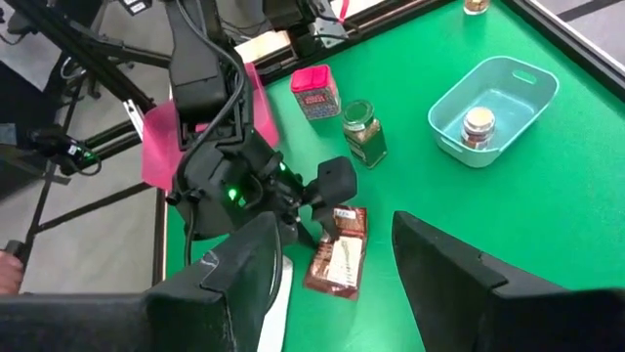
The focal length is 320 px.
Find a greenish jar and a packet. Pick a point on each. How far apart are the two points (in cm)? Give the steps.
Greenish jar: at (363, 132), depth ≈ 42.4 cm
Packet: at (336, 256), depth ≈ 43.2 cm
Offset across the image ≈ 17.1 cm
Depth offset = 43.2 − 42.4 = 0.8 cm
Distance = √(offset across the image² + depth offset²) = √(17.1² + 0.8²) = 17.1 cm
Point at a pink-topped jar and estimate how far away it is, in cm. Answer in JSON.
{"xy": [316, 94], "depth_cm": 53.0}
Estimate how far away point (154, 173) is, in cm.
58.3
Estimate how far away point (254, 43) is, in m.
0.766
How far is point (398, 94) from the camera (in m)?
0.553
